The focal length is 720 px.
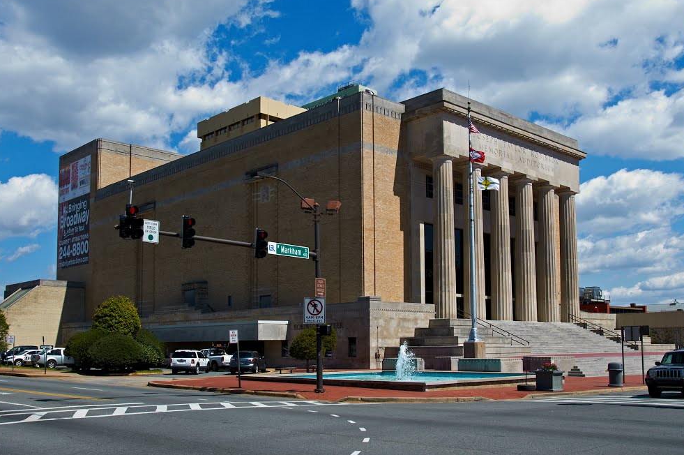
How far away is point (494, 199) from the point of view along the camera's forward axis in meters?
57.5

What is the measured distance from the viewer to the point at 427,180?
56.1 meters

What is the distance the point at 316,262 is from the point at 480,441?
14.8 meters

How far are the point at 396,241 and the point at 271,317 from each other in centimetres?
1093

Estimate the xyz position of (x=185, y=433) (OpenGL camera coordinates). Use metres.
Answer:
(-3.22, -4.23, -14.85)

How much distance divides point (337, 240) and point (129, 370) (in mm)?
17033

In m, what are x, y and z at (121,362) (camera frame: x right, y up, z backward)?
(-13.98, -8.56, -45.74)

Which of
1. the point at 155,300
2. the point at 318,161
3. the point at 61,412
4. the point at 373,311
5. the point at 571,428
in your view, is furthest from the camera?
the point at 155,300

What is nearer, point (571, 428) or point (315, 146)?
point (571, 428)

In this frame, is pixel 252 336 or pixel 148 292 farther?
pixel 148 292

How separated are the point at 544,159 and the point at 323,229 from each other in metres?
21.1

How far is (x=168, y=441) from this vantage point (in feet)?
44.7

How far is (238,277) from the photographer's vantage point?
206 feet

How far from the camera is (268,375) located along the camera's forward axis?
123 feet

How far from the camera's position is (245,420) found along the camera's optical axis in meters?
17.4

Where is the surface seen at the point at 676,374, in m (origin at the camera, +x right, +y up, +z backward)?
(11.11, -4.87, -24.07)

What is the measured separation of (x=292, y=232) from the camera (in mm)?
57473

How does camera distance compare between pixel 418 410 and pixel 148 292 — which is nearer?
pixel 418 410

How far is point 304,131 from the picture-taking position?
57.1 m

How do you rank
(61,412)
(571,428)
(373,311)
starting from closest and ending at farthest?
(571,428), (61,412), (373,311)

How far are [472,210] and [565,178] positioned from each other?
69.5ft

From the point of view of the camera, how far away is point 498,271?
56.2m

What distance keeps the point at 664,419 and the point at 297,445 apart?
9745mm
